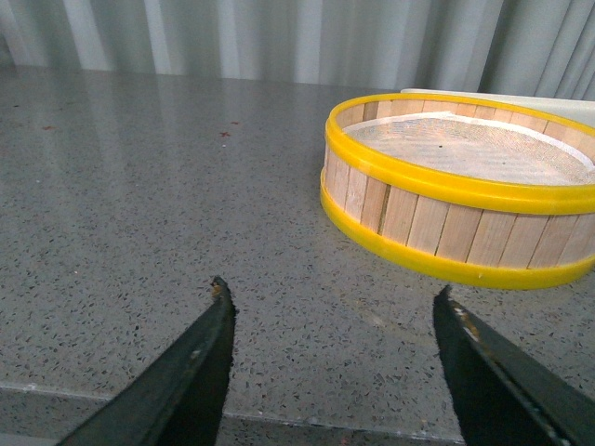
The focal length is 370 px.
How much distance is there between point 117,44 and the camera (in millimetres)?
737

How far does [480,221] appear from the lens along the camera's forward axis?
8.08 inches

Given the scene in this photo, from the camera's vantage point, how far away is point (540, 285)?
0.737 ft

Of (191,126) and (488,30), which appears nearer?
(191,126)

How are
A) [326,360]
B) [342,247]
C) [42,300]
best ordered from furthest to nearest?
[342,247] → [42,300] → [326,360]

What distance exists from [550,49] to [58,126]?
80.4cm

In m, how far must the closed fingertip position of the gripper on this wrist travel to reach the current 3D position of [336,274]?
0.130

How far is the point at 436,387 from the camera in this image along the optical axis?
165 millimetres

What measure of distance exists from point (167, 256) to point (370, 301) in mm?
129

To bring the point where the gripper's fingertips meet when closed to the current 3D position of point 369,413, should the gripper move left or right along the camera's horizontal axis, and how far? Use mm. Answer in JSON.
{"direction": "right", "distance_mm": 21}

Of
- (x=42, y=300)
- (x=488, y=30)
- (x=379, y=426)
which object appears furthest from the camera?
(x=488, y=30)

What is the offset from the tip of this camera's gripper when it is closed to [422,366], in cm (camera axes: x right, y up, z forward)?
(5.0, -4.4, 7.3)

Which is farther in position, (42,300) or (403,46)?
(403,46)

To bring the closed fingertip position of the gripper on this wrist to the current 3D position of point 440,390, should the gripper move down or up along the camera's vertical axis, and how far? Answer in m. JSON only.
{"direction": "down", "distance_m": 0.051}

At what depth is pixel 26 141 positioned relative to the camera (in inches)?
15.66

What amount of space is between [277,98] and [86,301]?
0.505m

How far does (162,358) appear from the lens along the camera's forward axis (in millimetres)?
74

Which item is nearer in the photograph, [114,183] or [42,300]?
[42,300]

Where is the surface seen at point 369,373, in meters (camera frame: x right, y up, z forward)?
(0.033, -0.067, 0.170)

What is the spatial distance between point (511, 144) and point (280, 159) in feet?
0.743

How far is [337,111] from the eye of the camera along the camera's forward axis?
0.309 m

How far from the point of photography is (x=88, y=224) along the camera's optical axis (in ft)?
0.868

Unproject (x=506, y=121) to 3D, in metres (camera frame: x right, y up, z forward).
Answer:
(0.205, 0.105, 0.361)

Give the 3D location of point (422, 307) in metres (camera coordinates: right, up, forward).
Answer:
(0.071, -0.044, 0.209)

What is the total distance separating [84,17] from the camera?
27.42 inches

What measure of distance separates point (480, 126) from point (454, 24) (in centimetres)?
41.2

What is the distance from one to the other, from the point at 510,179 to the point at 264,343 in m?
0.238
